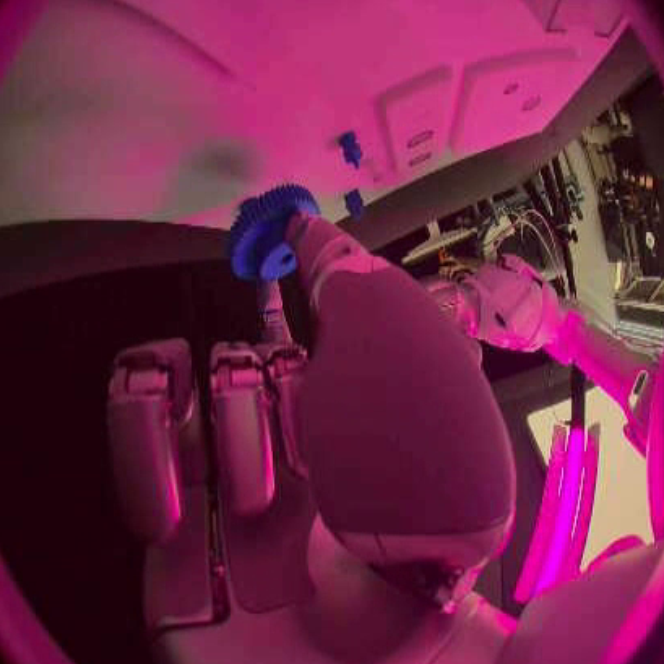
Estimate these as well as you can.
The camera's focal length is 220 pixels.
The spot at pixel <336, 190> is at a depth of 8 inches.
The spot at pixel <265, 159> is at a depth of 5 inches.
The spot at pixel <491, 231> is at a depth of 44 inches.
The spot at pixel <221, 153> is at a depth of 4 inches.
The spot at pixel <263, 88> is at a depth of 3 inches.
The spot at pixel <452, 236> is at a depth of 53 inches.
